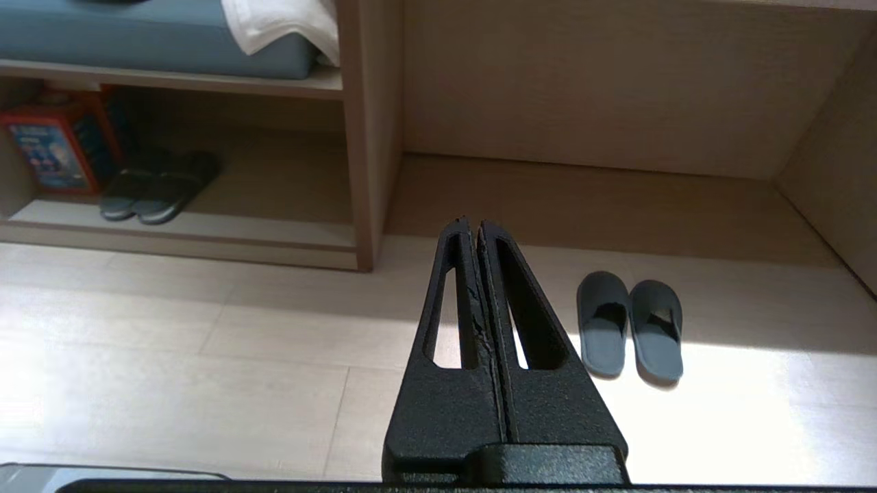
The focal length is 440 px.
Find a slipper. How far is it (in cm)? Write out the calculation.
Position in the image: (604, 300)
Endpoints: (579, 324), (625, 324)
Span in the image = 625 − 579 = 46 px
Physical span ≈ 9.5 cm
Depth = focal length × physical span / span in the image = 440 × 9.5 / 46 = 90.9 cm
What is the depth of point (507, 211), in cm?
121.0
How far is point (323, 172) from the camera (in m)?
1.175
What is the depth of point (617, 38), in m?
1.135
